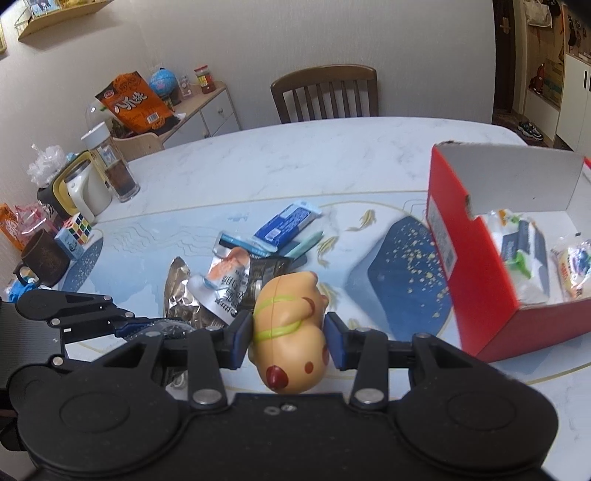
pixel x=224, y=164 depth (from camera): 0.558 m
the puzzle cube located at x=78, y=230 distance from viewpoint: 0.492 m
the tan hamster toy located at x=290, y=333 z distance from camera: 0.129 m
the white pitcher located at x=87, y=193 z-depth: 0.524 m
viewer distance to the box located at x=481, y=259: 0.177 m
